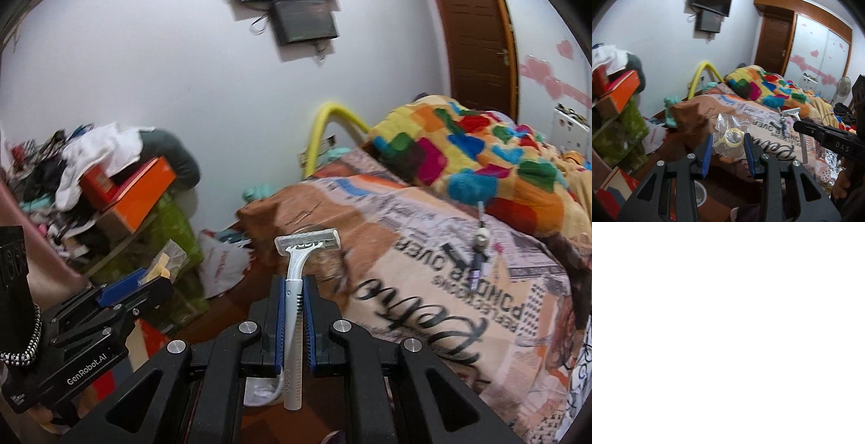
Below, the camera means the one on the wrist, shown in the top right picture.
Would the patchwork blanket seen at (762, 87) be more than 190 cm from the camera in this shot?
No.
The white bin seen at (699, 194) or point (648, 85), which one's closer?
The white bin seen at (699, 194) is closer to the camera.
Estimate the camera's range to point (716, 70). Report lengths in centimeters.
Roughly 152.3 cm.
